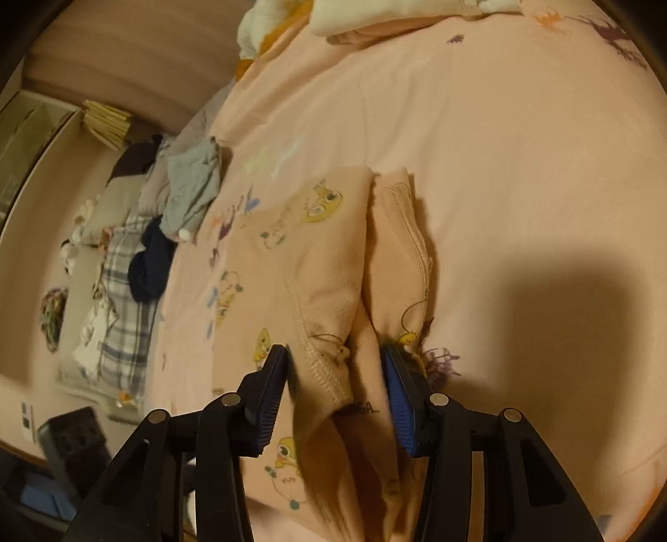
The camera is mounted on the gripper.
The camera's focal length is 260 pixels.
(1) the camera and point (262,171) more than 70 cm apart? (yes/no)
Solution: no
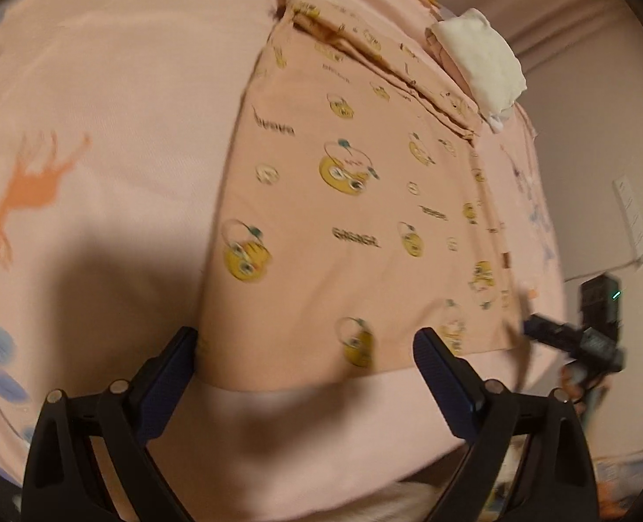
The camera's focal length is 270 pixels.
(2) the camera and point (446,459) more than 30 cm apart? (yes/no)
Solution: no
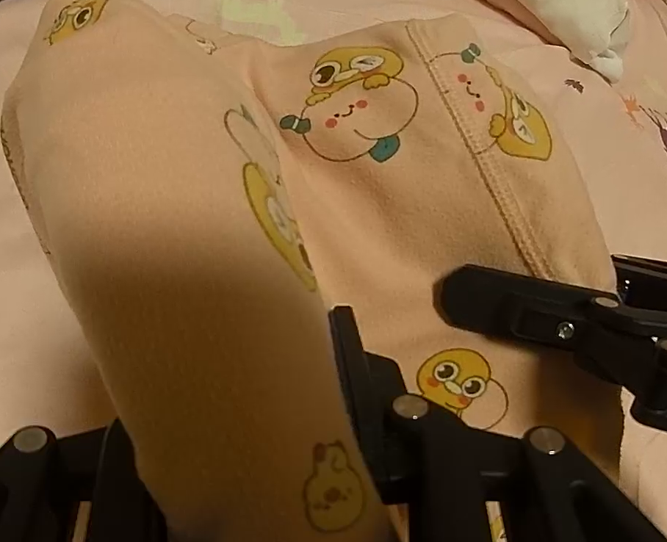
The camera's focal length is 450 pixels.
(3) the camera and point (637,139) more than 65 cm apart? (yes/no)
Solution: no
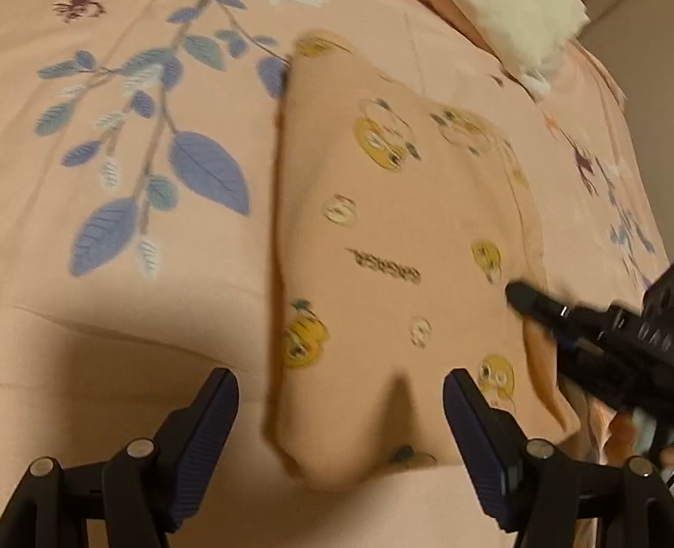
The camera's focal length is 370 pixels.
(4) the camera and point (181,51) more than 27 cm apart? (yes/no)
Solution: no
